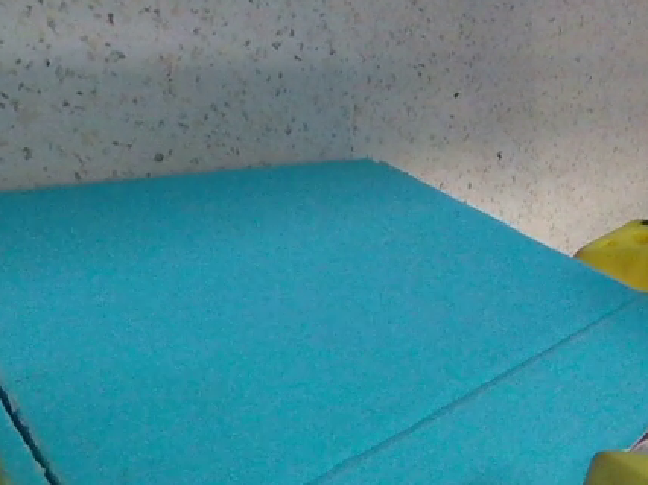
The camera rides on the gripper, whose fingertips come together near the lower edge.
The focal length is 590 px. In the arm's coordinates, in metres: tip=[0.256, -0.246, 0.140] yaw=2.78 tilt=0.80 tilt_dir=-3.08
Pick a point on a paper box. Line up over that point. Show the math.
Paper box: pixel (279, 355)
Spot straight below the gripper: (216, 439)
Offset right in the image ~ 0.029 m
Offset up in the image ~ 0.006 m
Image right, in the arm's axes = (cos(yaw), sin(yaw)) = (cos(2.78), sin(2.78)) = (-0.935, 0.354)
Image up, in the arm's axes = (-sin(yaw), cos(yaw)) = (-0.354, -0.935)
Move = offset right * image right + offset up * image up = 0.029 * (-0.935, 0.354) + 0.006 * (-0.354, -0.935) = (-0.029, 0.005) m
Goal = tip + move = (0.256, -0.246) + (-0.029, 0.005) = (0.227, -0.241) m
Distance to move = sqrt((-0.029)**2 + 0.005**2) = 0.029 m
Lined up before the move (within 0.02 m)? 0.029 >= 0.02, so no
